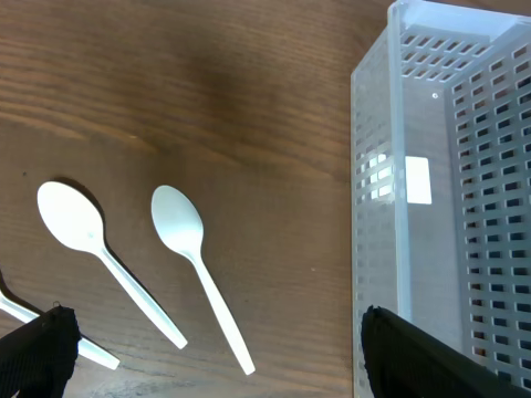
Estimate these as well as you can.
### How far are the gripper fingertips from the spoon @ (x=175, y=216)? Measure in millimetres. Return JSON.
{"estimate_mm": 210}

